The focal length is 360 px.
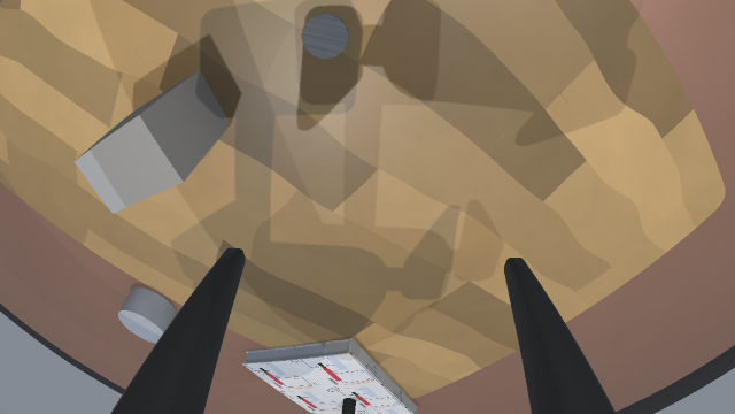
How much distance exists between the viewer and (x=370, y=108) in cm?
16.4

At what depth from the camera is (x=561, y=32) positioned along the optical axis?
0.132m

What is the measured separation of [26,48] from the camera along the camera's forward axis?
142 mm

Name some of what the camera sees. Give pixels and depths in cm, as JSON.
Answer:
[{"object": "book", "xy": [330, 377], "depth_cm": 30.9}, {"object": "coin", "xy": [325, 36], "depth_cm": 14.2}, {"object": "cap", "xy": [146, 314], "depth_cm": 26.1}, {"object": "block", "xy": [155, 144], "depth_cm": 12.3}]

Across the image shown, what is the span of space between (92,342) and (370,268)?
45.8 cm

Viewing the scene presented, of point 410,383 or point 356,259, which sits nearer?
point 356,259

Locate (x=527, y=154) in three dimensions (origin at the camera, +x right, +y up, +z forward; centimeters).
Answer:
(8.2, 2.7, 17.1)

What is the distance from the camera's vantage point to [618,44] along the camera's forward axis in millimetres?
129

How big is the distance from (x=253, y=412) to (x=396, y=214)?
0.427 metres

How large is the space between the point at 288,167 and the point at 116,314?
0.995 ft

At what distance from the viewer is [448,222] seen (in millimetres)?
203

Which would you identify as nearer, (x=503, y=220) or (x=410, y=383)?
(x=503, y=220)

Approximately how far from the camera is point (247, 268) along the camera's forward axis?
0.796 ft

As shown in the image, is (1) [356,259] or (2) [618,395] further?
(2) [618,395]

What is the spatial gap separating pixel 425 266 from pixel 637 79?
0.166m

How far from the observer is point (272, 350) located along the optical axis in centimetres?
31.3

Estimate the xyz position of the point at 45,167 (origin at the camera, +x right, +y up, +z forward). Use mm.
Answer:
(-248, 30, 201)

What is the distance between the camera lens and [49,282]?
1.011ft
